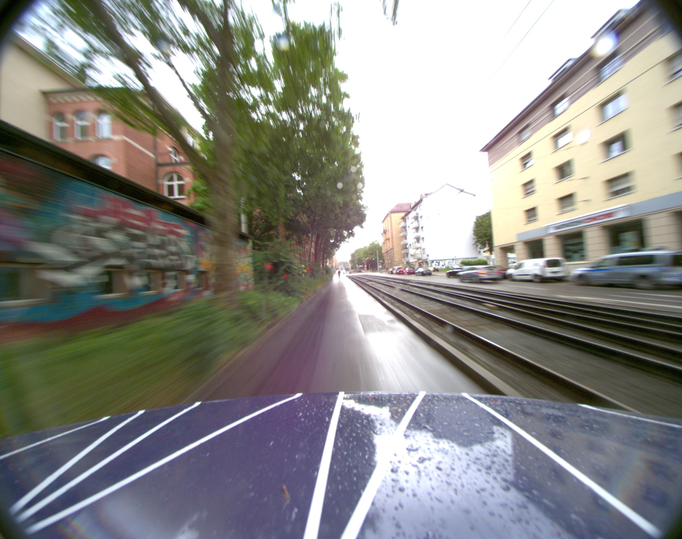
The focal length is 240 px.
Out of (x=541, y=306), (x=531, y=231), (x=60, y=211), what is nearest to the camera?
(x=60, y=211)

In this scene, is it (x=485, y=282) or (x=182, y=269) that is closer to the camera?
(x=182, y=269)

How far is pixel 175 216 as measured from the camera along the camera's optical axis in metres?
11.7

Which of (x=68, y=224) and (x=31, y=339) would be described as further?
(x=68, y=224)

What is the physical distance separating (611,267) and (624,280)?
0.88 meters

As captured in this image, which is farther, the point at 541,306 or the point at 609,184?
the point at 609,184

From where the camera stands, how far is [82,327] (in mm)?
6039

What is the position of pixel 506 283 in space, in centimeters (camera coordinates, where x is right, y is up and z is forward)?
(1182, -83, 1728)

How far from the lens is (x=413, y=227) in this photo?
216 ft

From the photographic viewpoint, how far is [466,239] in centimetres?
5622

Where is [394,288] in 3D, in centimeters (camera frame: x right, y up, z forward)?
(399, -124, 1833)

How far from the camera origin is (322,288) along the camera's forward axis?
71.8 ft

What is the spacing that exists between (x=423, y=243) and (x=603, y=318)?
54839 millimetres

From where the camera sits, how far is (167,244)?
916cm

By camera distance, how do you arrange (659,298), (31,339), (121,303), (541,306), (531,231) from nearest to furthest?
(31,339)
(121,303)
(541,306)
(659,298)
(531,231)

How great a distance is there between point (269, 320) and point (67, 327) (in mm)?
4637

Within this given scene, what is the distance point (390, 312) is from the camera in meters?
8.44

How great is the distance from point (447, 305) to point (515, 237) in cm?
2300

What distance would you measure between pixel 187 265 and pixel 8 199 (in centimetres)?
549

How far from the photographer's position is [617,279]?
12.4 metres

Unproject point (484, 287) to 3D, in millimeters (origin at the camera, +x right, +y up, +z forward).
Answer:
(8256, -911, 13890)

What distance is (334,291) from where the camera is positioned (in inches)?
758

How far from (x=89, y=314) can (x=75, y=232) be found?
2125 millimetres
